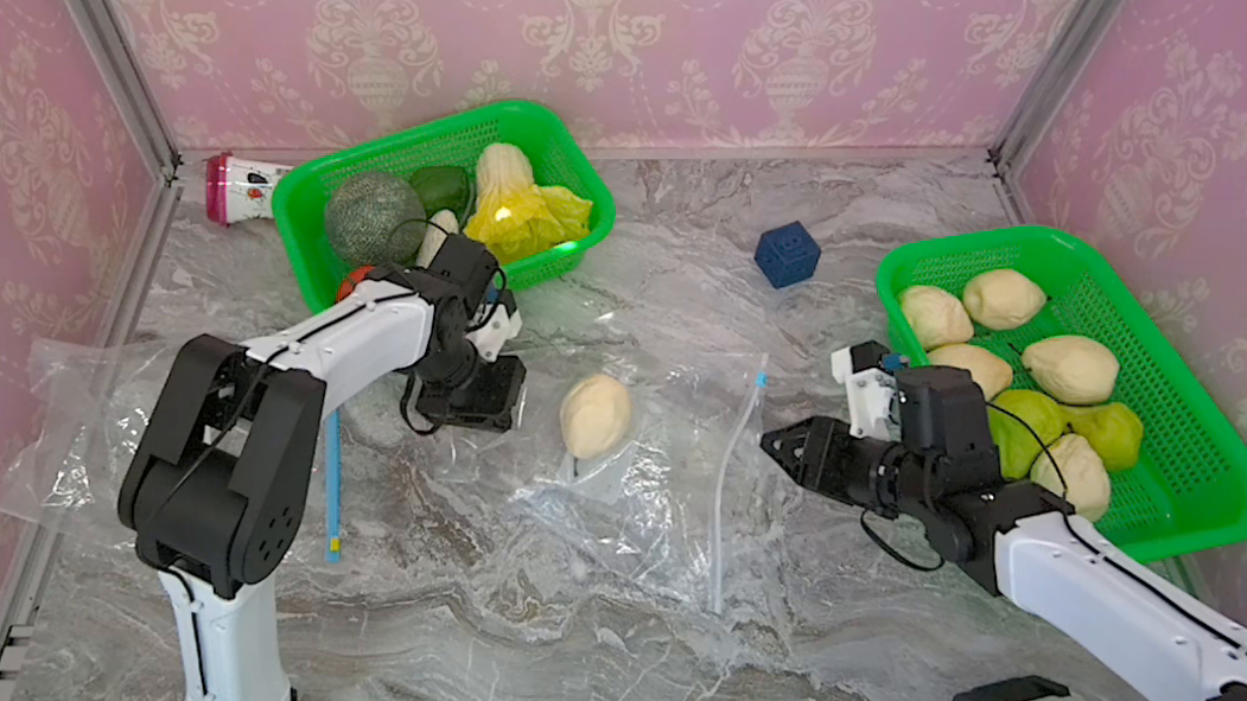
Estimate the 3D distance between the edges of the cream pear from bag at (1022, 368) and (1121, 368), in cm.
9.8
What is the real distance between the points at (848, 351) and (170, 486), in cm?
59.8
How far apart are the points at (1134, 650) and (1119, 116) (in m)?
0.739
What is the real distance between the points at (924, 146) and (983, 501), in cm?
73.8
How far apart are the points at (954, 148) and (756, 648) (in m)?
0.786
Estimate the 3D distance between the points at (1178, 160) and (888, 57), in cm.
33.8
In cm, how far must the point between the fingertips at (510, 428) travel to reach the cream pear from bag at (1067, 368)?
59.9
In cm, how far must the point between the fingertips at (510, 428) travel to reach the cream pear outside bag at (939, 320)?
49.2
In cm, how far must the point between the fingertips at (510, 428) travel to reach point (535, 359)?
10.7
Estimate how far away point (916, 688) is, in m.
0.803
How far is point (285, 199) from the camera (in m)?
1.050
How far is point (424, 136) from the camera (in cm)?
113.9
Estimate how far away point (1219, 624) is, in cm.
48.8
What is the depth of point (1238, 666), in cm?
46.1
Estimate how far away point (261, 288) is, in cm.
109.1
